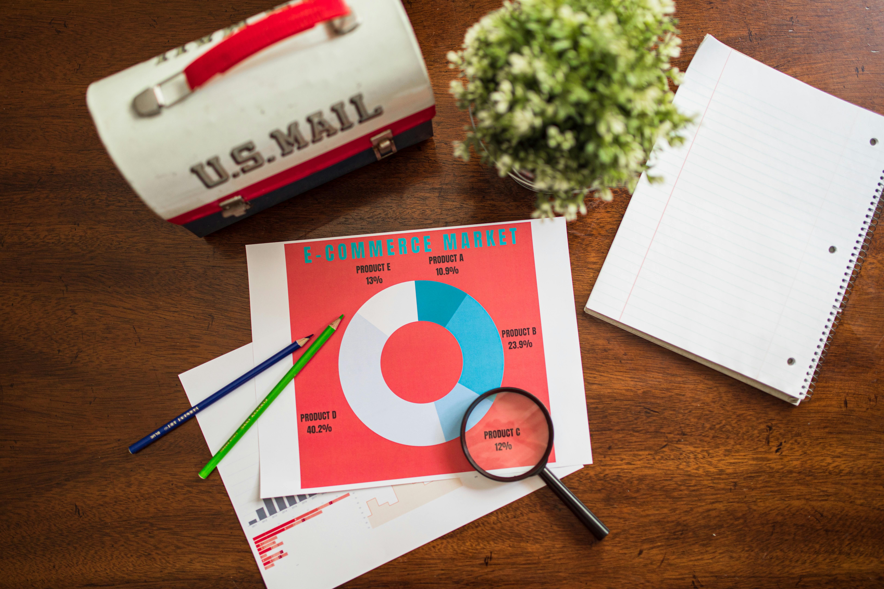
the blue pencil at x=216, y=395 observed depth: 48.1 cm
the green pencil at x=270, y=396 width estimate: 0.7 cm
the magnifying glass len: 15.8 cm
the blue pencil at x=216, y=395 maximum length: 18.3 cm
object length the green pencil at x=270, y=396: 18.0 cm
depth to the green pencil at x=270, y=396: 48.0 cm
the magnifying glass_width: 7.5 cm
